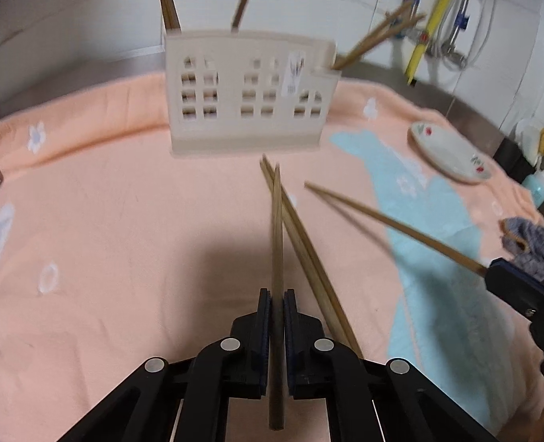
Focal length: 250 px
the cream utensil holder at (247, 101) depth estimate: 0.232 metres
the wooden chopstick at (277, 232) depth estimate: 0.194 metres
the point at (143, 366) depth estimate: 0.060 metres
